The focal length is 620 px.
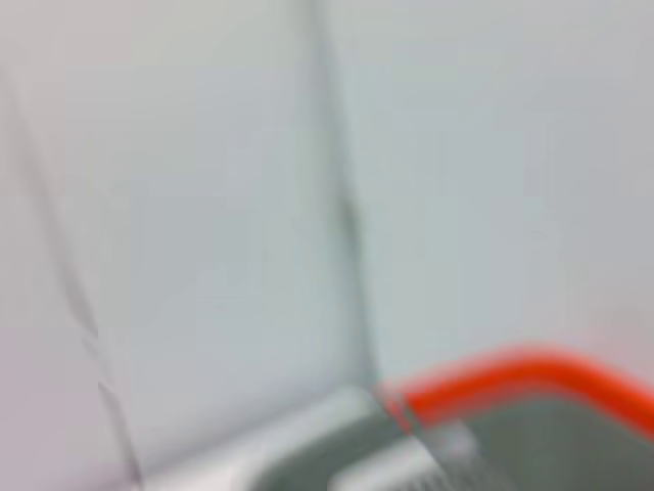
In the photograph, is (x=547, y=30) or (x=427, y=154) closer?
(x=547, y=30)

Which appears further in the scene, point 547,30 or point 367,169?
point 367,169

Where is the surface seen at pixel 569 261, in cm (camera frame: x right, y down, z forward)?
(17.1, 1.0, 45.0)

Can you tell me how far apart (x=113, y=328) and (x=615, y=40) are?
0.461 meters

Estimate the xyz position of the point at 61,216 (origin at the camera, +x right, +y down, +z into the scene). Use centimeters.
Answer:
(-22.5, -2.6, 51.9)

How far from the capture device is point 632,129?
376 mm

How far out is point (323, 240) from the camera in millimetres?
577

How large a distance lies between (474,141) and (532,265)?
0.356 ft

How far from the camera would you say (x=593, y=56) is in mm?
384

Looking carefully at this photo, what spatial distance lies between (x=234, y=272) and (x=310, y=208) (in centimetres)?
9.2

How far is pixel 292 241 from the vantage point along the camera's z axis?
0.572m

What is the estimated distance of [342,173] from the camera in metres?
0.554

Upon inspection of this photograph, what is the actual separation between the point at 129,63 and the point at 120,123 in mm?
47

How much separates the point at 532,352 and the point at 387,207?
17.6 cm

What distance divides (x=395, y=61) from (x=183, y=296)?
278 millimetres

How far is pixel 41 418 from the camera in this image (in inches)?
23.80

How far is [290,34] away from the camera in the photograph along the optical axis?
50.1 cm

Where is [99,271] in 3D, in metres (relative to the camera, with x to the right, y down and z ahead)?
(-0.204, 0.021, 0.544)

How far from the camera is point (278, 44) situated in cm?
50.2

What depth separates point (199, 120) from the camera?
20.13 inches

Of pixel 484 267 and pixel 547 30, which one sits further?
pixel 484 267
